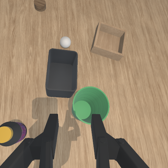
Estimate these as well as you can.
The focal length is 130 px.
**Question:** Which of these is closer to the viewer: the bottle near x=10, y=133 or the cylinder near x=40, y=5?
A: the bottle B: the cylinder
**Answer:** A

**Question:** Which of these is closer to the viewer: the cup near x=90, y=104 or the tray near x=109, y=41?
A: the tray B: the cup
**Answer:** B

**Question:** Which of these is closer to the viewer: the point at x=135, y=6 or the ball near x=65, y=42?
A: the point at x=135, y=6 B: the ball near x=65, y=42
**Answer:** B

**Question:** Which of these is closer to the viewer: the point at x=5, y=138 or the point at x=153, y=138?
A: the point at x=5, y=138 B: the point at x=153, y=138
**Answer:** A

